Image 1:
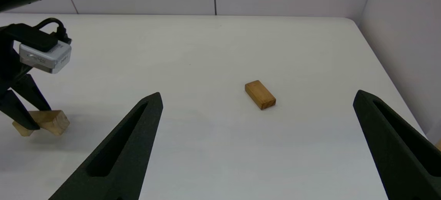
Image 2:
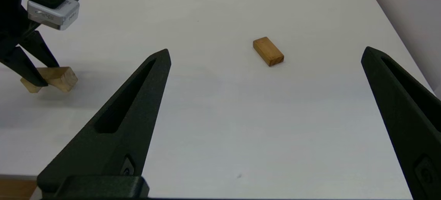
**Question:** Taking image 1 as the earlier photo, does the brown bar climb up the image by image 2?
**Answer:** yes

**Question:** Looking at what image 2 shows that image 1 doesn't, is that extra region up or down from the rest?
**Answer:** down

